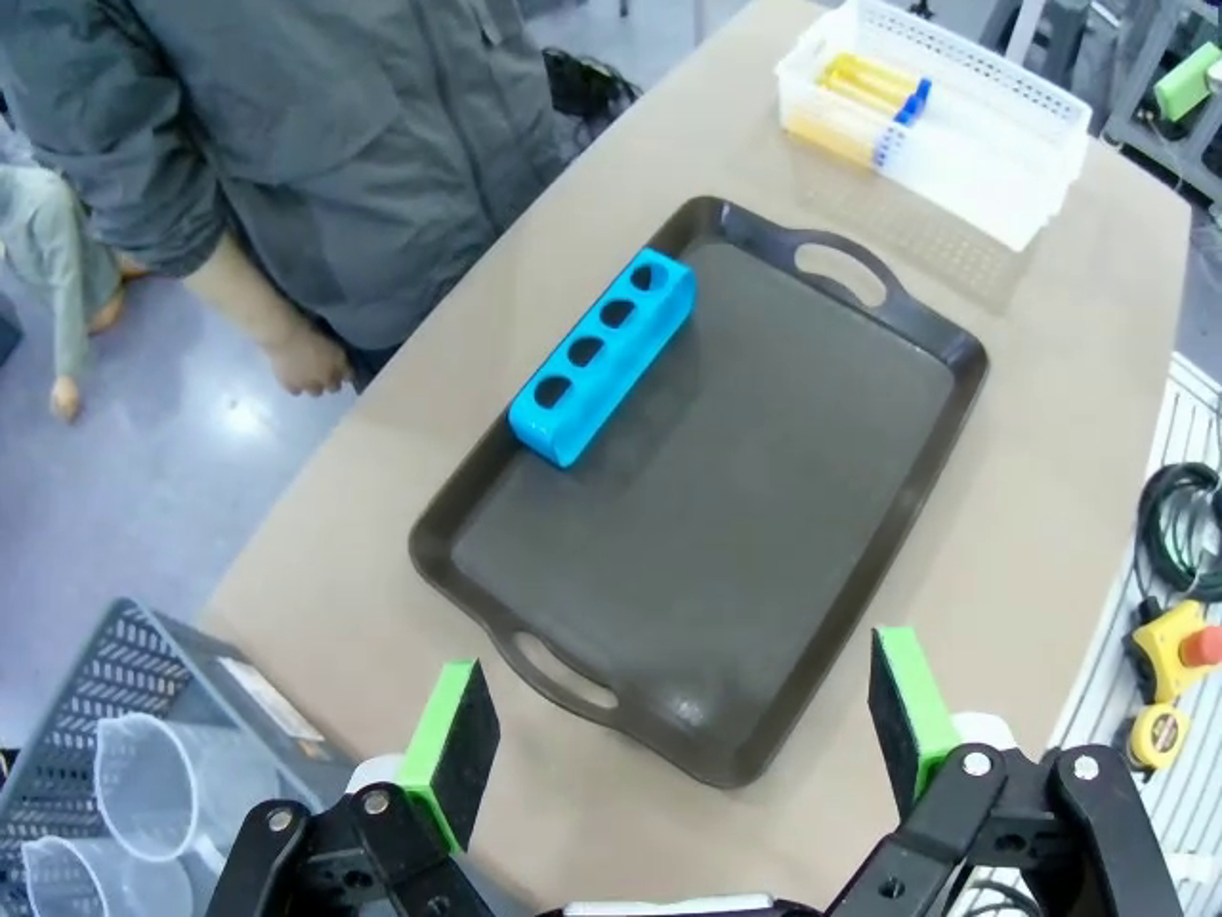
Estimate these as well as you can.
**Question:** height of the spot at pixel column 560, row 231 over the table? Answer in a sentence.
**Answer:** The spot at pixel column 560, row 231 is 0.000 m above the table.

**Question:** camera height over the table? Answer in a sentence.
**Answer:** The lens's height over the table is 0.474 m.

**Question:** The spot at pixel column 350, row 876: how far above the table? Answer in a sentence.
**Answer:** Measured up from the table, the spot at pixel column 350, row 876 is at 0.374 m.

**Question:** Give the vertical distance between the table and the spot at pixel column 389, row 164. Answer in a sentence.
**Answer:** Measured up from the table, the spot at pixel column 389, row 164 is at 0.103 m.

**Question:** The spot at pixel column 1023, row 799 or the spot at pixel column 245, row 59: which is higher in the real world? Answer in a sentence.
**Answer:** The one that's higher is the spot at pixel column 1023, row 799.

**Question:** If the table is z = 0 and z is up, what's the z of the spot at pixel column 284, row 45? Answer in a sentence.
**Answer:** Measured up from the table, the spot at pixel column 284, row 45 is at 0.238 m.

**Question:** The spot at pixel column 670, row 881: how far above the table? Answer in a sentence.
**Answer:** Relative to the table, the height of the spot at pixel column 670, row 881 is 0.000 m.

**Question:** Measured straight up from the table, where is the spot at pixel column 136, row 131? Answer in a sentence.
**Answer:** Relative to the table, the height of the spot at pixel column 136, row 131 is 0.243 m.

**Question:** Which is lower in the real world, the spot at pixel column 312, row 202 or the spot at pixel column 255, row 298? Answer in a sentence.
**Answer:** The one that's lower is the spot at pixel column 255, row 298.

